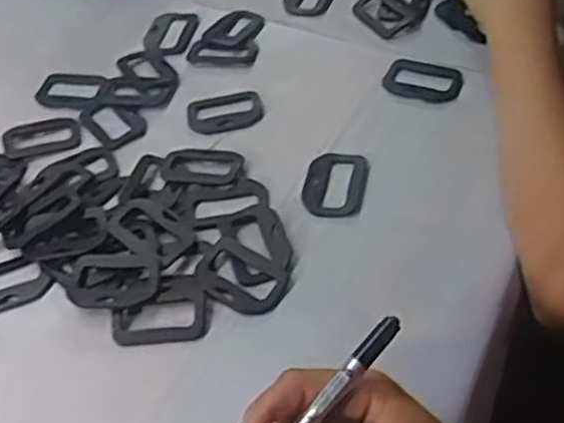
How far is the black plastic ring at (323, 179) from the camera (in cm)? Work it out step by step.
Endpoints: (302, 185), (367, 185)
Physical size ≈ 4.7 cm
Size in pixels = 367 − 302 = 65 px
Focal length ≈ 750 px
Depth = focal length × physical size ÷ size in pixels = 750 × 4.7 ÷ 65 = 54.2 cm
